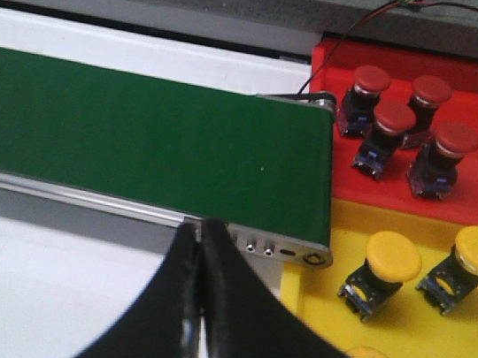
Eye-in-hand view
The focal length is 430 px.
To push the red tray at x=461, y=208 off the farther of the photo's left and right edges, which side of it do I poke, right or left?
[A] right
[B] left
[A]
If the image were mistakenly rotated 180 degrees, which side of centre would the yellow tray at x=408, y=328 land on, right or left?
[A] left
[B] right
[A]
Would someone who claims the red tray at x=461, y=208 lies left of the image centre be mistaken?
[A] no
[B] yes
[B]
If I push the yellow tray at x=408, y=328 from its left side, will it move toward the centre or away from the centre of the photo?
[A] away from the centre
[B] toward the centre
[A]
